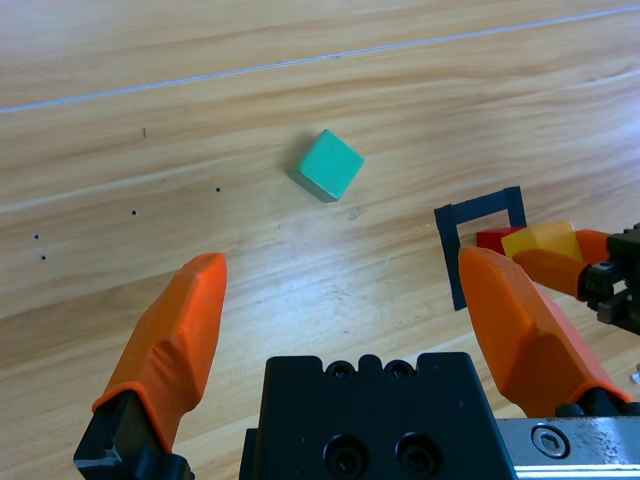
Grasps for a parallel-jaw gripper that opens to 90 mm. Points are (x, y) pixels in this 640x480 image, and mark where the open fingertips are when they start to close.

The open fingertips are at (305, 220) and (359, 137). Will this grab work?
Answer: Yes

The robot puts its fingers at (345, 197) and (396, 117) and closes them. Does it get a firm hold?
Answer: No

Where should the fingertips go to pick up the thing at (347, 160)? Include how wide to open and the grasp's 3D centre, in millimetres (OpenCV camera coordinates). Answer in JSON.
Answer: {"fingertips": [[290, 145], [349, 191]], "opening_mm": 64, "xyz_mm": [1, -62, 331]}

